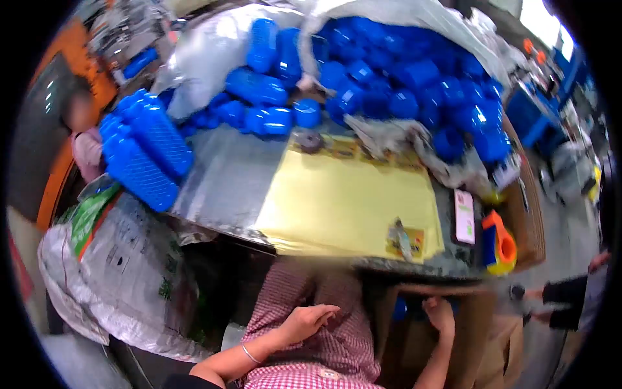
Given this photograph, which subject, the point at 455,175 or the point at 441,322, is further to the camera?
the point at 455,175

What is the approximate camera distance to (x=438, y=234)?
44.2 cm

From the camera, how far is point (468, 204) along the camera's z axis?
460 mm

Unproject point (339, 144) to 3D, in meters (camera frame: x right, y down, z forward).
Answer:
(0.089, -0.179, 0.598)

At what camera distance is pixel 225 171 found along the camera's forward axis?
57.5 cm

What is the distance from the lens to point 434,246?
430 millimetres

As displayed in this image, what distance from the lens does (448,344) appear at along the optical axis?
0.293 m

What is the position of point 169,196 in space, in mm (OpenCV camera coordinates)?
(-495, -21, 570)

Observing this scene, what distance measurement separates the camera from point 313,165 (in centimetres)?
56.2

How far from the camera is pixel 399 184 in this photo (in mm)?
523

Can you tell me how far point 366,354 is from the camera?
15.33 inches

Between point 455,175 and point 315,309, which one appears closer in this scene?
point 315,309

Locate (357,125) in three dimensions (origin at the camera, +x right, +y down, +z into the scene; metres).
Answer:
(0.124, -0.206, 0.496)

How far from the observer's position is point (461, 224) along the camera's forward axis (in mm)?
437

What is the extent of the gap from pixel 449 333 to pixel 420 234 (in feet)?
0.908

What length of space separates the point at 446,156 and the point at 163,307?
115.9cm

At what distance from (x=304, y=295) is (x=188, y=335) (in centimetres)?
78.8

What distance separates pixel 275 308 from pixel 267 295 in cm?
5.2

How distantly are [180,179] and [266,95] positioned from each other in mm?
424

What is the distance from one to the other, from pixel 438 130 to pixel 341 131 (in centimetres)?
31.8
